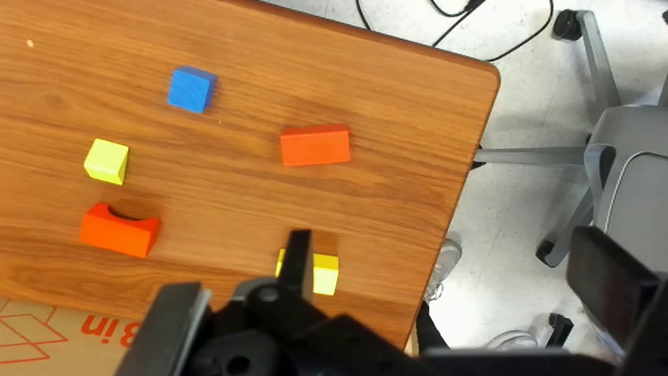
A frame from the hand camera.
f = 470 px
- Do you see a yellow block anywhere? Return JSON.
- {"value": true}
- how far away is the surface at [293, 33] from the camera in this shot
(Unit: inches) Roughly is fine. Return JSON.
- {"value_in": 16}
